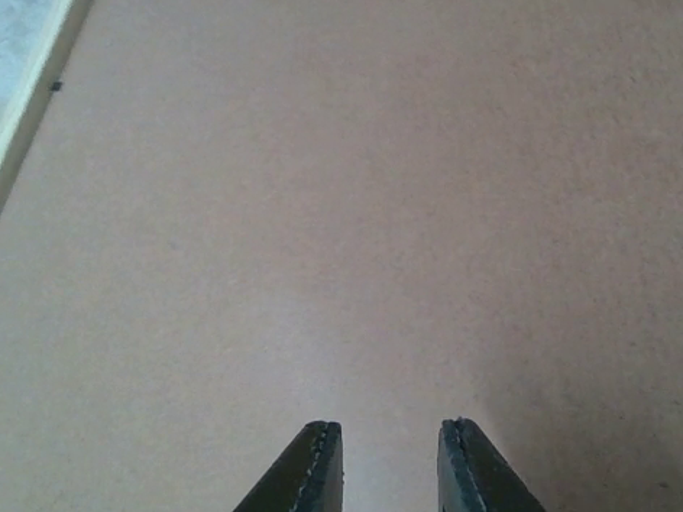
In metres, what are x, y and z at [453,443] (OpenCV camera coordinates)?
(0.017, 0.028, 0.083)

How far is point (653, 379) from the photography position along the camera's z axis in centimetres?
11.6

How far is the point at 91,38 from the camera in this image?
26.2 cm

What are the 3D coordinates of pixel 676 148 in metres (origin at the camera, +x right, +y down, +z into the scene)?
(0.078, -0.025, 0.125)

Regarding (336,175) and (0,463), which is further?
(0,463)

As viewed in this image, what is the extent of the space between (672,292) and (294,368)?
0.327ft

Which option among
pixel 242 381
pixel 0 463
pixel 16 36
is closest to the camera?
pixel 242 381

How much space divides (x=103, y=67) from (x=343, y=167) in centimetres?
14.1

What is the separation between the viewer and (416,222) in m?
0.155

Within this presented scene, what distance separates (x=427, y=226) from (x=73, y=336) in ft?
0.469

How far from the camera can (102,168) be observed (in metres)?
0.234

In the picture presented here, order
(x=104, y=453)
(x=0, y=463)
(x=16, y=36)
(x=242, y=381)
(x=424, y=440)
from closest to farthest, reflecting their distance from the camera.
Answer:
(x=424, y=440)
(x=242, y=381)
(x=104, y=453)
(x=0, y=463)
(x=16, y=36)

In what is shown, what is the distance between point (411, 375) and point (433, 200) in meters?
0.047

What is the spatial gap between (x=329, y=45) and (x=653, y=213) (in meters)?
0.115

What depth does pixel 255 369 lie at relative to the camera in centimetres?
17.0

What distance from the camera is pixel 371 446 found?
0.146 m

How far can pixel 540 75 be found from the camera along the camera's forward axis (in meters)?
0.146

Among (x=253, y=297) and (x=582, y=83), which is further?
(x=253, y=297)

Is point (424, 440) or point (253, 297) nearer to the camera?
point (424, 440)

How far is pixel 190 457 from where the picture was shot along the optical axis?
17.5cm

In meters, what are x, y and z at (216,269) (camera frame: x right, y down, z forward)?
(-0.040, 0.004, 0.188)

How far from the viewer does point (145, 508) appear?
17.9 centimetres

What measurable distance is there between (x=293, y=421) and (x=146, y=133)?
0.129 m
